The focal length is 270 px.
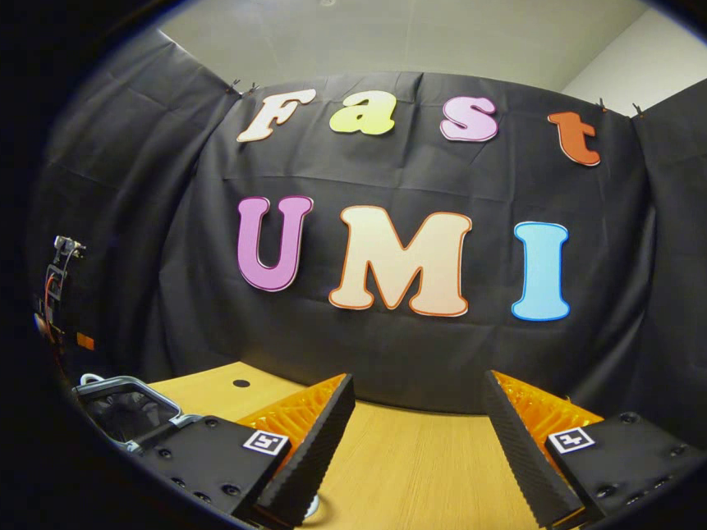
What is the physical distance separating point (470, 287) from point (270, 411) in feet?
2.105

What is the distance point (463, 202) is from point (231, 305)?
822 mm

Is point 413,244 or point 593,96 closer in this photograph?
point 413,244

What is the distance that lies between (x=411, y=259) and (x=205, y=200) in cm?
83.6

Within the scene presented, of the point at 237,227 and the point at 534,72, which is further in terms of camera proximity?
the point at 534,72

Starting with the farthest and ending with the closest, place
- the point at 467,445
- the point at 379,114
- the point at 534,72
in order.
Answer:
the point at 534,72 → the point at 379,114 → the point at 467,445

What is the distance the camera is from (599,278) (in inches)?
20.42

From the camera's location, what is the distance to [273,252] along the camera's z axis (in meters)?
0.786

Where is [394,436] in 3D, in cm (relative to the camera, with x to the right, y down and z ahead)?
(6.7, 47.6, 51.5)

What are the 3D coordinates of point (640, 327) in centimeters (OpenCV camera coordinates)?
(91.7, 25.9, 45.5)

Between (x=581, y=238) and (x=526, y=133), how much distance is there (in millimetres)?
451

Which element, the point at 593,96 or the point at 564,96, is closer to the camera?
the point at 564,96

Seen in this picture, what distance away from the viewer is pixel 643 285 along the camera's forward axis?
0.454 m

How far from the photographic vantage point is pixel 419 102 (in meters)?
0.776

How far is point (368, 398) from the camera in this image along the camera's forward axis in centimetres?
68.9

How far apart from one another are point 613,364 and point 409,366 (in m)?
0.704

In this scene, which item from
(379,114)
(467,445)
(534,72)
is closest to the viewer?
(467,445)

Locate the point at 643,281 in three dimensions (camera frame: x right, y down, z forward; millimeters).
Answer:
(904, 72, 455)

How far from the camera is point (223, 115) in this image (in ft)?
3.316

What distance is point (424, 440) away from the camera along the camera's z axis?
49.4 cm

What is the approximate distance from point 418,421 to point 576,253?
0.708 m

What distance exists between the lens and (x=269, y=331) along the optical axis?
2.569 feet

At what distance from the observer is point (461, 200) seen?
690 millimetres
